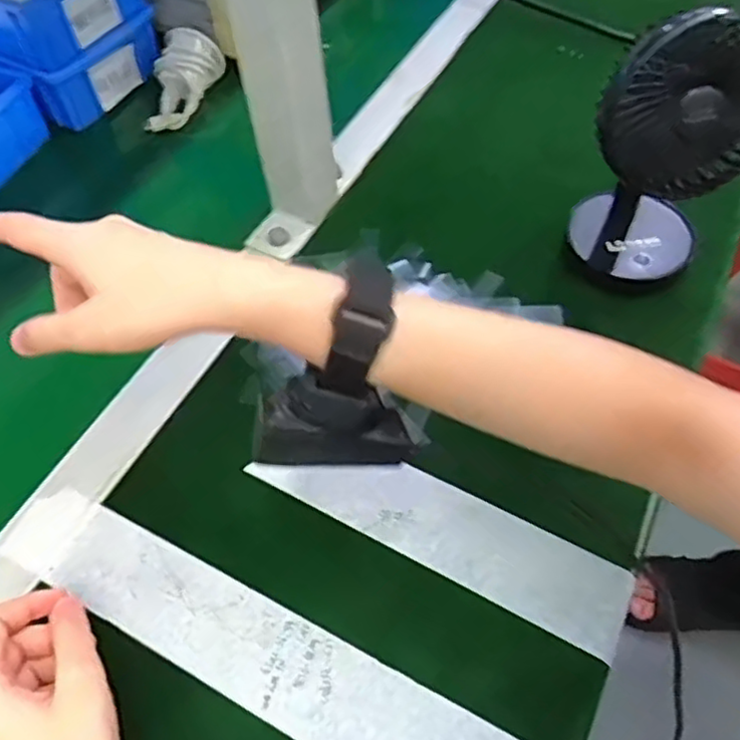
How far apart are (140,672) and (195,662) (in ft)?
0.096

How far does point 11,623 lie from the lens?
13.97 inches

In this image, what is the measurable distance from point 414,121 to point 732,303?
1.343 m

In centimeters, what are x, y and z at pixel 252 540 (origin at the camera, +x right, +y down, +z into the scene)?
(-6.9, 10.0, 40.8)

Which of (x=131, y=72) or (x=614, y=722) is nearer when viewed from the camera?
(x=131, y=72)

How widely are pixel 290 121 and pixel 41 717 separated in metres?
0.376

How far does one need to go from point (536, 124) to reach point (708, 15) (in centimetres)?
33.7

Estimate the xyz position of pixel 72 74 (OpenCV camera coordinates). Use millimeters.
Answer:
(-259, -258, 598)

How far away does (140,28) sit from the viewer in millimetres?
639

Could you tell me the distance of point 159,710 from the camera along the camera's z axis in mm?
365

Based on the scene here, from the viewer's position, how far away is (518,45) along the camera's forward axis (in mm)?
707

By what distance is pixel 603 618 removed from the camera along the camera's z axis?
37.6cm

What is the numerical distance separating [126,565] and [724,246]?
18.54 inches

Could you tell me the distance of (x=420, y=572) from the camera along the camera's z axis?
393mm

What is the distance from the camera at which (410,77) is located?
0.662 meters

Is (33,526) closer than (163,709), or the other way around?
(163,709)

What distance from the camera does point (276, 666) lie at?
1.216ft

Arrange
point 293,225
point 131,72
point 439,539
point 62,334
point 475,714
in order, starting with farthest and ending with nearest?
point 131,72
point 293,225
point 439,539
point 475,714
point 62,334

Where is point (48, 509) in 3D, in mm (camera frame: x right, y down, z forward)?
(-194, 84, 423)

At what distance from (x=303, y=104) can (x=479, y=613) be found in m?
0.347

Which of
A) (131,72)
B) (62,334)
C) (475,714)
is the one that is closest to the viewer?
(62,334)

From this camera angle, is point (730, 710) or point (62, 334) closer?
point (62, 334)

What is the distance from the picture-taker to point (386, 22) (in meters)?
0.873
